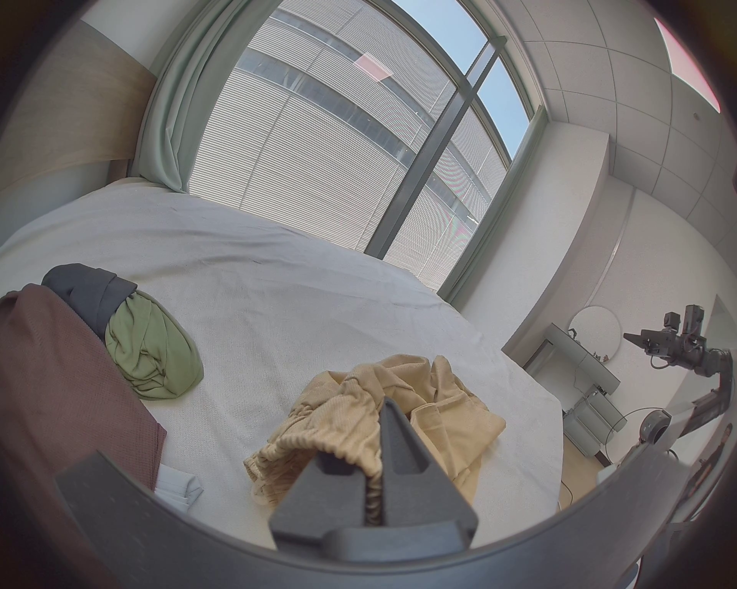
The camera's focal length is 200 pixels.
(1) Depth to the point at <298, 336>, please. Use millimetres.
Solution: 336 mm.
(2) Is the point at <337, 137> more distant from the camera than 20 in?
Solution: Yes.
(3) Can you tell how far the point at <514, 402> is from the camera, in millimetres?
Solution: 486 mm.
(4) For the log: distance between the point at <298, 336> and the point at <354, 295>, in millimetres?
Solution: 312 mm.
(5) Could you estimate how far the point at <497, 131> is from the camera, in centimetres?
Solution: 135.0 cm.
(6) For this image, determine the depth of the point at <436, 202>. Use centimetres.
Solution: 151.3 cm.
